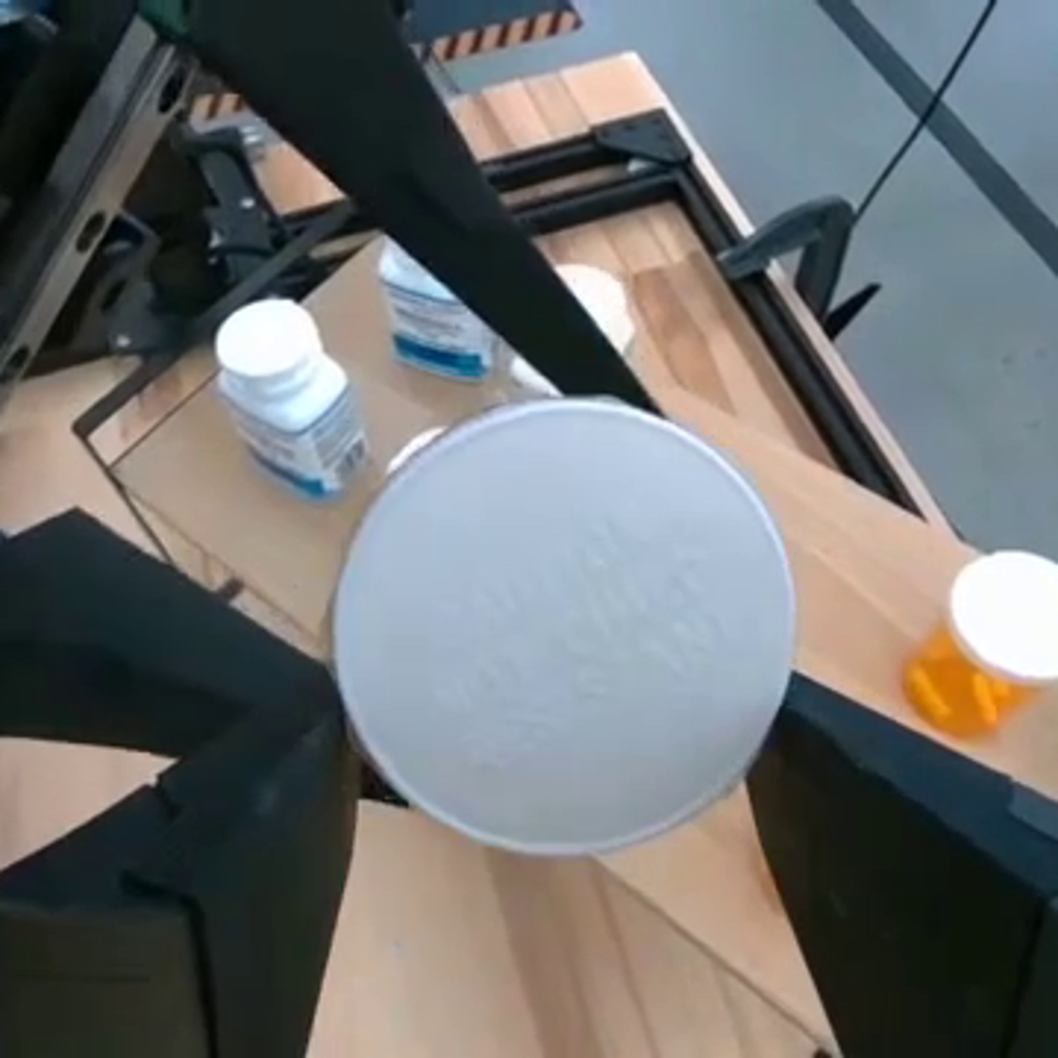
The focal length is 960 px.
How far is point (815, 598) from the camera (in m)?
0.38
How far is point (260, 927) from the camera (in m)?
0.07
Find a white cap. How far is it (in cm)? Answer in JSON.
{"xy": [568, 630], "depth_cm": 9.2}
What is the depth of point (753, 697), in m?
0.09
